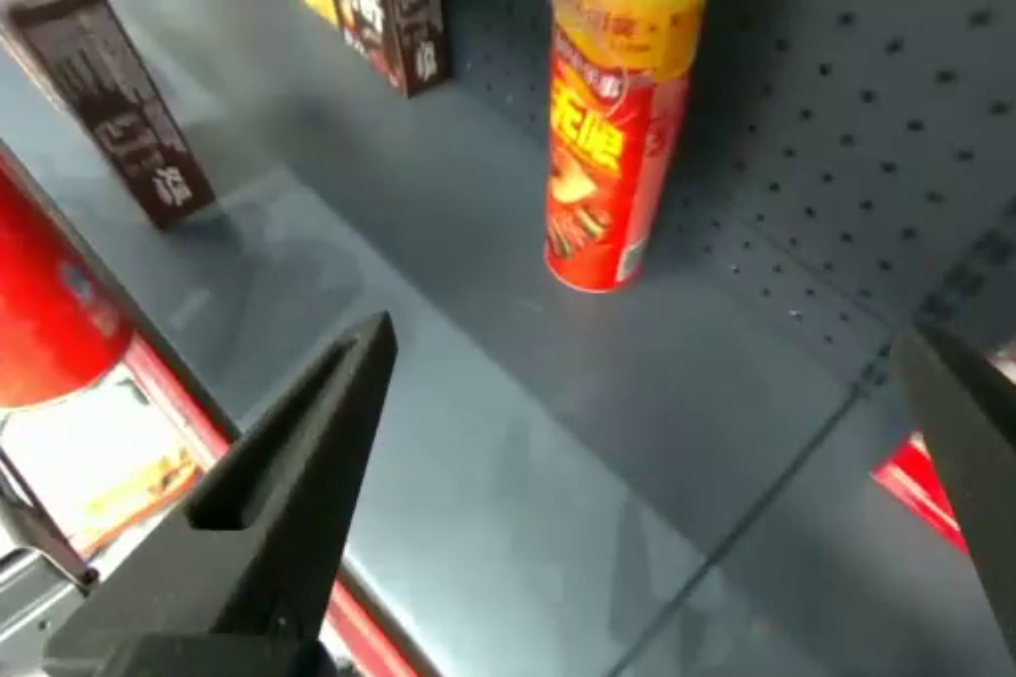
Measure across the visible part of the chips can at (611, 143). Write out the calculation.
True size ≈ 6.6 cm
Edge pixels: (551, 139), (672, 148)
Size in pixels = √((672 - 551)² + (148 - 139)²) = 121 px
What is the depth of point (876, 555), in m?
0.376
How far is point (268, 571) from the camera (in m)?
0.073
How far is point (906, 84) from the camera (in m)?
0.296
